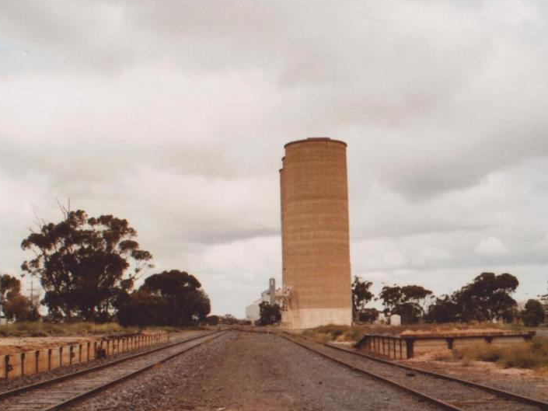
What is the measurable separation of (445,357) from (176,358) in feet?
36.5

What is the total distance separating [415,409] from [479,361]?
45.5ft

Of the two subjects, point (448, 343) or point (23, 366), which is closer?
point (23, 366)

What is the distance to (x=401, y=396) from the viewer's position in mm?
14115

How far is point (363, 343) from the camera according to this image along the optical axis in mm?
38258

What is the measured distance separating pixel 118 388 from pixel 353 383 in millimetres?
5979

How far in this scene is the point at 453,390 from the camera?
49.9ft

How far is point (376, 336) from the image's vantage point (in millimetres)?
34627

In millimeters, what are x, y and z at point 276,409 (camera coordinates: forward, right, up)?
(12398, 40, -3855)

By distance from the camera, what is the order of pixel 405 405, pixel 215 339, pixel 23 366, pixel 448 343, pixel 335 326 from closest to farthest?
pixel 405 405
pixel 23 366
pixel 448 343
pixel 215 339
pixel 335 326

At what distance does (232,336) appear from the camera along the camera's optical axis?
6102 centimetres

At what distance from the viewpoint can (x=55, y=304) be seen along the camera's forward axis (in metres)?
77.8

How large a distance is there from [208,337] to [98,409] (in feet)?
160

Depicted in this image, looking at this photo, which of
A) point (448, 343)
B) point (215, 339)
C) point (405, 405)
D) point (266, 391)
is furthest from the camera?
point (215, 339)

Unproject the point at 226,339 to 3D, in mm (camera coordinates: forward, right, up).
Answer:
(53404, -3879, -10905)

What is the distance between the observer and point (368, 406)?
41.7 ft

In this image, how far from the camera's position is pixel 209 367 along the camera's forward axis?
75.2 ft

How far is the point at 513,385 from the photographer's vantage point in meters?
16.3

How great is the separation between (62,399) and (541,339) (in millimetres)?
21874

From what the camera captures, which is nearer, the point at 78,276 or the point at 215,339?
the point at 215,339

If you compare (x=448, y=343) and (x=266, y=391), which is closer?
(x=266, y=391)

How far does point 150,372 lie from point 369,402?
31.2 ft

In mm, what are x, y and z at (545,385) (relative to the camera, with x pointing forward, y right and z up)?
(16437, 6671, -4443)
